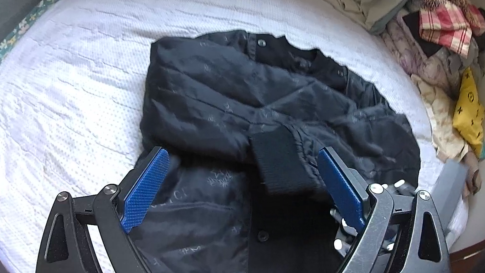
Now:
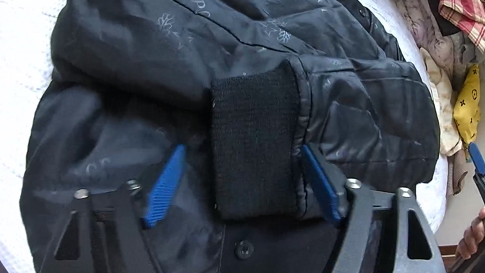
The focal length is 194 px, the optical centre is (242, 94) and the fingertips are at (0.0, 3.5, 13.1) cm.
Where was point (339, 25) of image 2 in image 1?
[313, 96]
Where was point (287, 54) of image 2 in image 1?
[278, 125]
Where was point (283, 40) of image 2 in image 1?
[275, 117]
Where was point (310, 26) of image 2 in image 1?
[291, 105]
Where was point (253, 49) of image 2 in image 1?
[258, 126]
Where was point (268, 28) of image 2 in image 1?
[265, 112]
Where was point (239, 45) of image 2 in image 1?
[250, 125]
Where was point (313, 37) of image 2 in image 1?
[293, 112]
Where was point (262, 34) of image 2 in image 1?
[262, 116]
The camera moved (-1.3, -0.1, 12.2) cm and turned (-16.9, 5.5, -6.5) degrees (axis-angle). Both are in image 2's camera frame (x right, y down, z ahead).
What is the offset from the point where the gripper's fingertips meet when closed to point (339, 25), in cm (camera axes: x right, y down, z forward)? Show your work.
Match in image 1: (313, 96)
Lens distortion: too large to triangulate
Depth ≈ 17.8 cm
Right of the camera ≈ 10.4 cm
Down from the camera ≈ -7.4 cm
Offset = (right, down, depth) - fingertips = (10.4, -7.4, 17.8) - (0.0, 3.5, 13.1) = (10.4, -10.9, 4.7) cm
If I closed now, would that point be between the fingertips? no
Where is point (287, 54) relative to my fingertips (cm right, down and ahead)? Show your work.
Match in image 1: (278, 125)
Lens distortion: small
With the camera's turn undone = (278, 125) rotated by (16.9, -5.5, 6.5) degrees = (258, 70)
Parallax in x = 258 - 287 = -29 px
Pixels from centre = 258 - 242 = 16 px
Depth = (focal length × move right - pixels from centre × move ahead) / parallax = (194 × (-1.3) - 16 × 12.2) / (-29) = (-252.2 - 195.2) / (-29) = -447.4 / (-29) = 15.4 cm
Right of the camera ≈ 3.7 cm
Down from the camera ≈ -3.3 cm
Offset = (right, down, depth) - fingertips = (3.7, -3.3, 15.4) - (0.0, 3.5, 13.1) = (3.7, -6.8, 2.3) cm
If I closed now, would that point be between the fingertips? no
